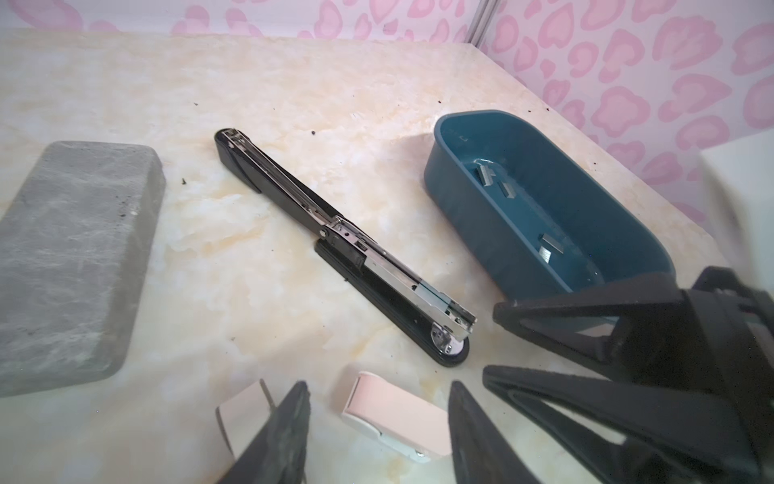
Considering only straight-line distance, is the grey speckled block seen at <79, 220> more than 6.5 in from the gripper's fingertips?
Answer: Yes.
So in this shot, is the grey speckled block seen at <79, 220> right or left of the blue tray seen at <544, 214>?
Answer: Left.
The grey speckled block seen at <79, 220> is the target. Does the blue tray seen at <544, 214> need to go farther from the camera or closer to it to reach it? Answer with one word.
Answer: Closer.
